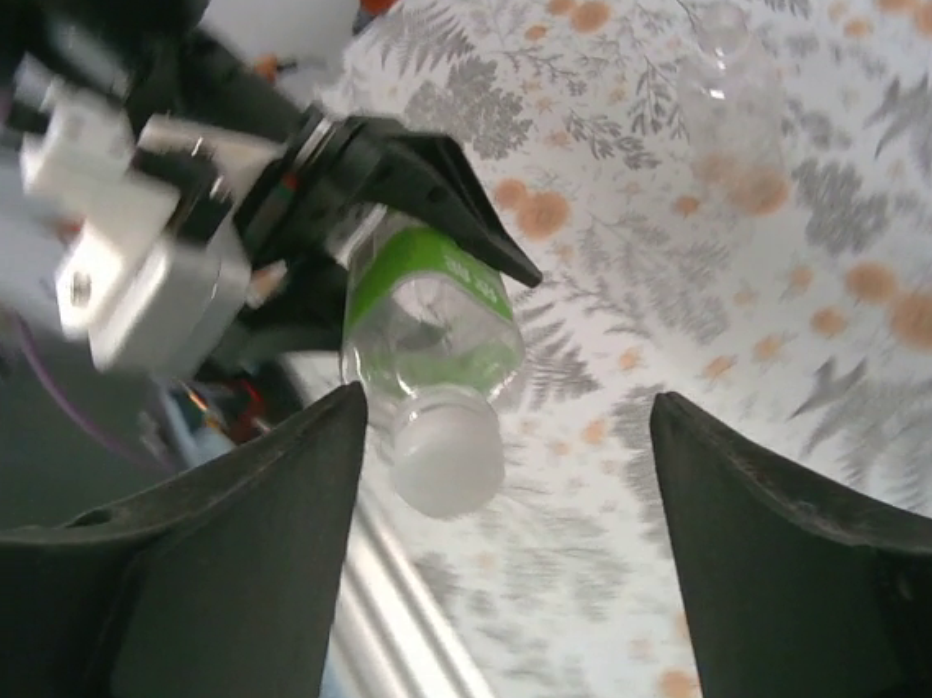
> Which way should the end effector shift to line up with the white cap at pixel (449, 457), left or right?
left
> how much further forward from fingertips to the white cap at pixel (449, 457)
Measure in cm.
around 0.6cm
